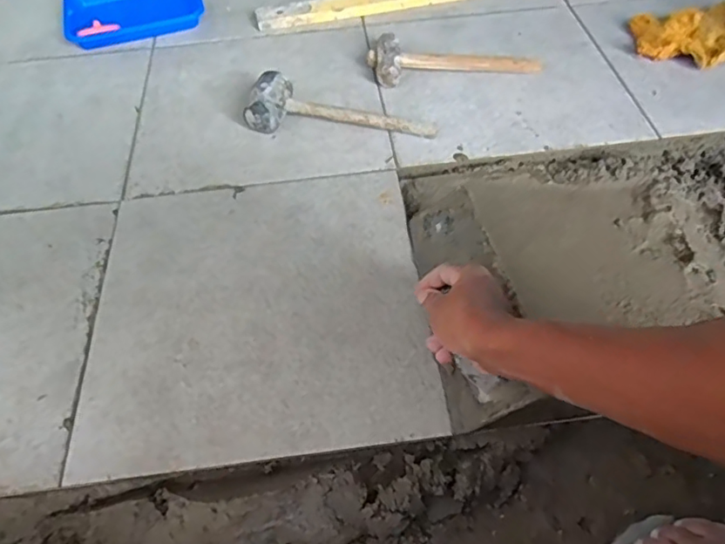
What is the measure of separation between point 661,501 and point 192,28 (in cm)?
107.9

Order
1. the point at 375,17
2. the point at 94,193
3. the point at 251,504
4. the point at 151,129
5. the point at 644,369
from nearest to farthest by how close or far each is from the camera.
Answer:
the point at 644,369
the point at 251,504
the point at 94,193
the point at 151,129
the point at 375,17

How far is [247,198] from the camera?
0.77 meters

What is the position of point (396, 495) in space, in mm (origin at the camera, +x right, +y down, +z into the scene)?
(33, 217, 527)

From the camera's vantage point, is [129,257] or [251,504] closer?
[251,504]

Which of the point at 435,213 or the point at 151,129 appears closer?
the point at 435,213

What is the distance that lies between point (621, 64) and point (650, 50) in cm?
5.4

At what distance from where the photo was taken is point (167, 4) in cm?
108.9

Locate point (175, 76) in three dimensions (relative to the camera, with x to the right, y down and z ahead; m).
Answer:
(-0.331, -0.346, 0.959)

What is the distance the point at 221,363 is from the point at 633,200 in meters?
0.57

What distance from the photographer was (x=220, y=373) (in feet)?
2.00

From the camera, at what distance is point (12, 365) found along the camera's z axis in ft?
2.06

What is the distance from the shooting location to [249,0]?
111.6 cm

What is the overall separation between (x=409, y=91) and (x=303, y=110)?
7.37 inches

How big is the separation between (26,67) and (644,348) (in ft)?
3.71

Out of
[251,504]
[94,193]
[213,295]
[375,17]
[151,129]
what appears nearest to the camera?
[251,504]

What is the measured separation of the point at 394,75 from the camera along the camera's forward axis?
2.947 feet

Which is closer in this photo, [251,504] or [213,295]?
[251,504]

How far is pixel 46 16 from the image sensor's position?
111.9 cm

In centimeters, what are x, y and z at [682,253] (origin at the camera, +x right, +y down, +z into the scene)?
(39.1, -2.3, 66.1)

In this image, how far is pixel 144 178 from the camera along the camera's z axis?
81.2 cm

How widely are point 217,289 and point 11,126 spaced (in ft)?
1.76

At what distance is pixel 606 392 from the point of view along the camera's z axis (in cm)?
37.7
